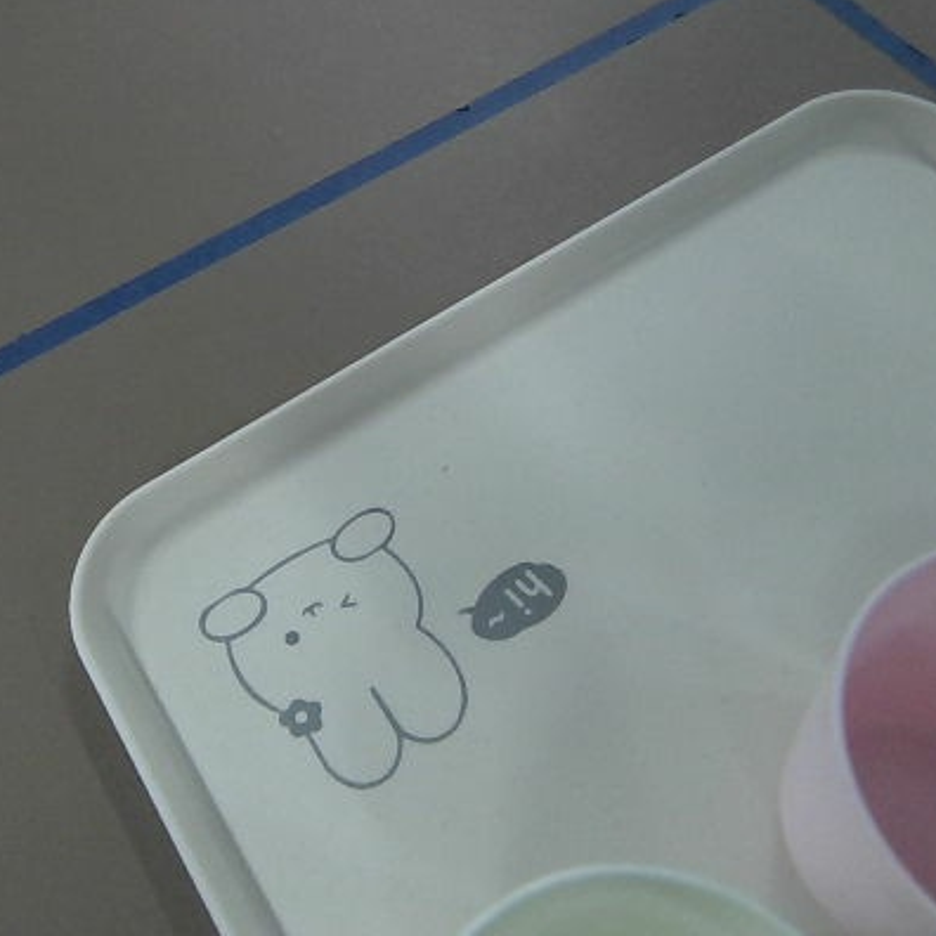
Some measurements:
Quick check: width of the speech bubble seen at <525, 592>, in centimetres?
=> 1.6 cm
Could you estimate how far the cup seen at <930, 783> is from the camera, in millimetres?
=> 254 mm
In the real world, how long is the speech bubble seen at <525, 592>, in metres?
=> 0.027 m
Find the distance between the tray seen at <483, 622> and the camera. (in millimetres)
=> 286 mm
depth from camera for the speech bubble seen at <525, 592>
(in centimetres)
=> 28.9 cm
